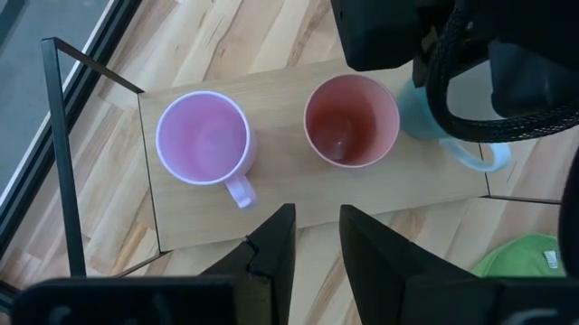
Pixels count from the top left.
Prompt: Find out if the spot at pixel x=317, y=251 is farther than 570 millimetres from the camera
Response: Nope

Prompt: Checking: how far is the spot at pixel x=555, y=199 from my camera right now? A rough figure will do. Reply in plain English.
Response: The depth of the spot at pixel x=555, y=199 is 395 millimetres.

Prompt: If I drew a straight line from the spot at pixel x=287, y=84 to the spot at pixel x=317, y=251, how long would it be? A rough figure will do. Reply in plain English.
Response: distance from the spot at pixel x=287, y=84 to the spot at pixel x=317, y=251 is roughly 222 millimetres

